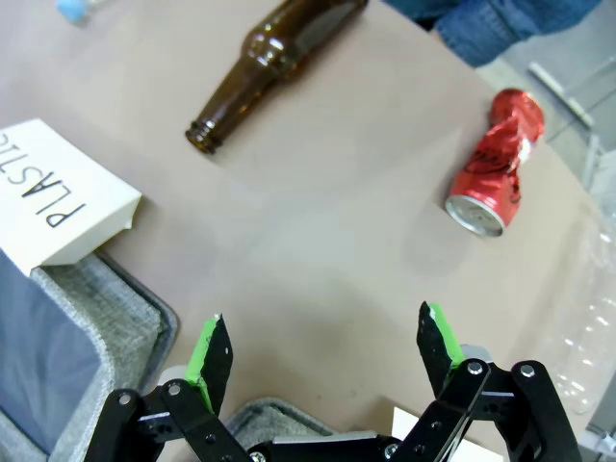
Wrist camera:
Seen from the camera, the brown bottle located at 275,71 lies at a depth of 0.228 meters.
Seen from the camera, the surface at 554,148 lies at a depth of 1.337 meters.
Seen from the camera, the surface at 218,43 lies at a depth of 0.263 meters.
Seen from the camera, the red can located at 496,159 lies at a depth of 0.239 meters.
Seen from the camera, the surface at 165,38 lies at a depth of 0.258 meters.
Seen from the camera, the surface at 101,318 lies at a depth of 0.162 meters.
